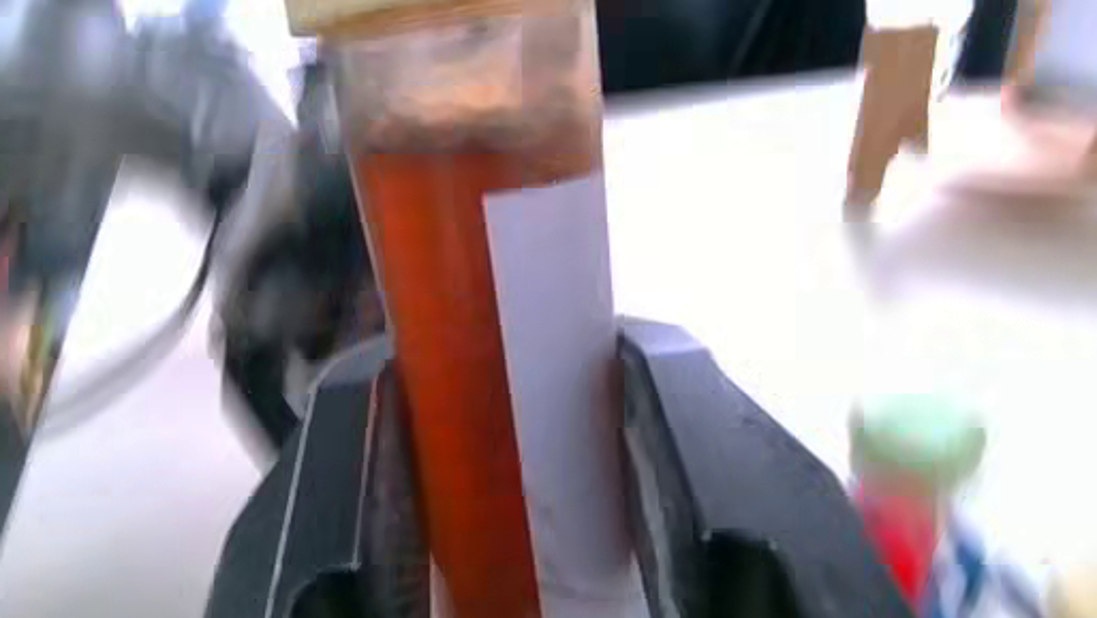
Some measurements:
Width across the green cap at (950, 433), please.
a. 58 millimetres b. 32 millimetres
b. 32 millimetres
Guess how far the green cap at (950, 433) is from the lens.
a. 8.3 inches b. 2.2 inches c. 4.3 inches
a. 8.3 inches
